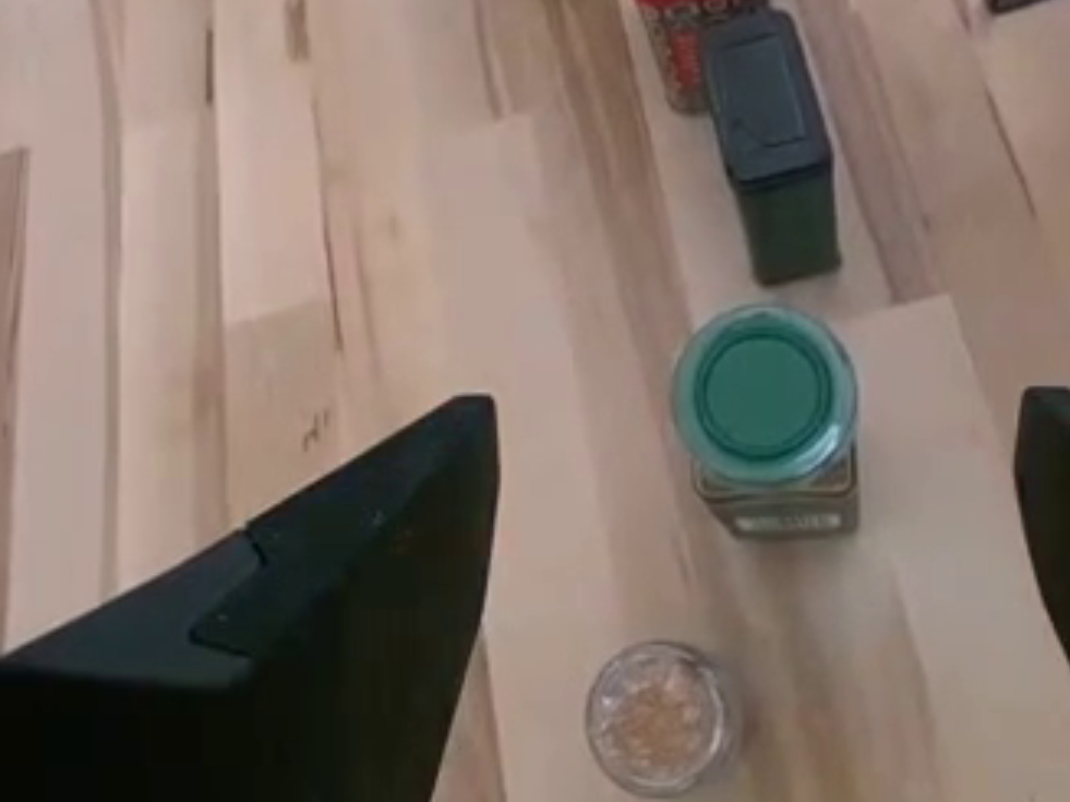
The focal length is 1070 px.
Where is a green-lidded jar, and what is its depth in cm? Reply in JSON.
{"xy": [764, 374], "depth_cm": 26.0}
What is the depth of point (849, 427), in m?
0.253
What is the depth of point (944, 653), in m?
0.328
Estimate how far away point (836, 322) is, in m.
0.373
